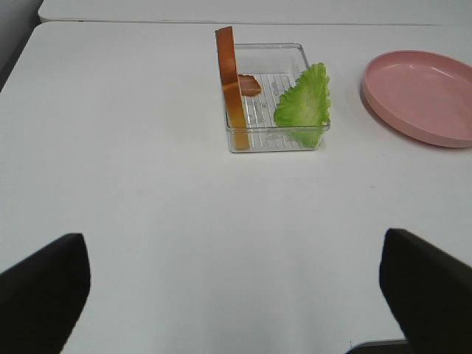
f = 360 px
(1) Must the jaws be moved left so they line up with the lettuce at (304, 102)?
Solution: no
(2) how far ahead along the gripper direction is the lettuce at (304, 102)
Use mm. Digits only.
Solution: 402
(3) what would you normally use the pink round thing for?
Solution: serving or holding food
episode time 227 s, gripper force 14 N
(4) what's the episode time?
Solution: 227 s
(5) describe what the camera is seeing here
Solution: A white surface with a clear tray holding a green leafy item, a small brown piece and a long orange-brown strip, a pink plate off to the right, and dark gripper fingers at the bottom corners.
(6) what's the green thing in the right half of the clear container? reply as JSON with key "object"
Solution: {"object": "lettuce leaf"}
